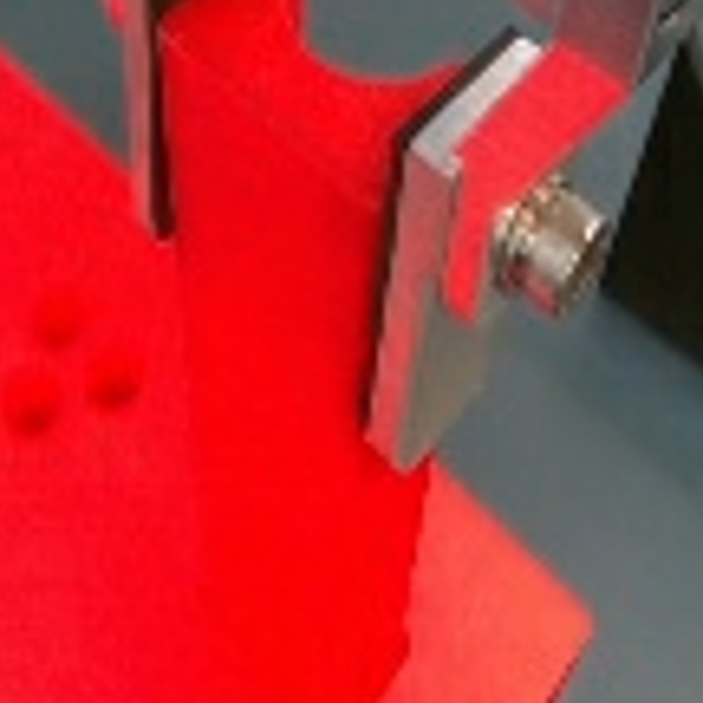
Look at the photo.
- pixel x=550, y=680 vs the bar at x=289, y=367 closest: bar at x=289, y=367
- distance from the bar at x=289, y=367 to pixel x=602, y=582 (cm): 16.2
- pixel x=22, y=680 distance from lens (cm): 20.0
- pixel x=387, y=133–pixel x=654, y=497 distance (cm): 19.4
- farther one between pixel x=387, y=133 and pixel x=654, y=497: pixel x=654, y=497
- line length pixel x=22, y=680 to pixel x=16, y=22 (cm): 22.7
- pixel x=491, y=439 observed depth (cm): 29.8
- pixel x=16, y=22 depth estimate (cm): 36.9
